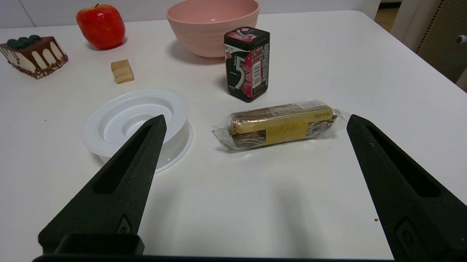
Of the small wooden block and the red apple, the red apple is taller.
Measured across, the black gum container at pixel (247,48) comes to 5.3 centimeters.
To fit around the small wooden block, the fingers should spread 2.8 centimeters.
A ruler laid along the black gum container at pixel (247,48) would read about 8.9 centimeters.
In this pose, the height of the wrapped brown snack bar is 3.6 centimeters.
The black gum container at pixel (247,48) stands 8.2 centimeters high.
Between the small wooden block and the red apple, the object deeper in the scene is the red apple.
